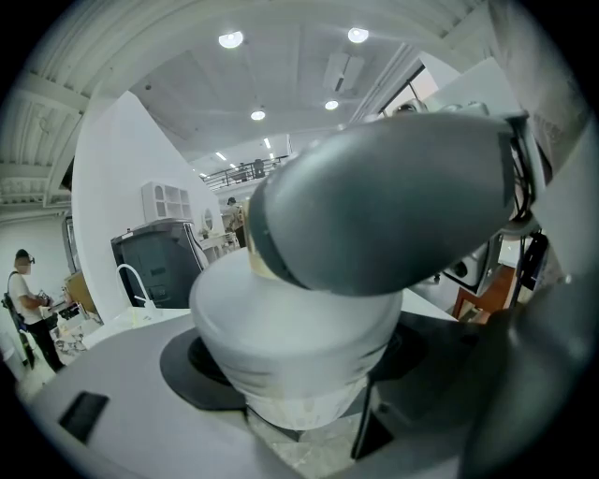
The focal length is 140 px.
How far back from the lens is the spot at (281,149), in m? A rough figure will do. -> 5.8
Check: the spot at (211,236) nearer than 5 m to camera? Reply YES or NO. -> YES.
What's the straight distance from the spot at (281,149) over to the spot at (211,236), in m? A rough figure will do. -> 5.0
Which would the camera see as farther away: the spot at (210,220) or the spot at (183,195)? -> spot at (210,220)
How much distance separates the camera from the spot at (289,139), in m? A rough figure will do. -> 5.4
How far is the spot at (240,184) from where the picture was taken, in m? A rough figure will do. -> 5.3
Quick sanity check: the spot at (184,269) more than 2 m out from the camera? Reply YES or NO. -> NO.
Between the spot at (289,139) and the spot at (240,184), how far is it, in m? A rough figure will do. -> 2.9
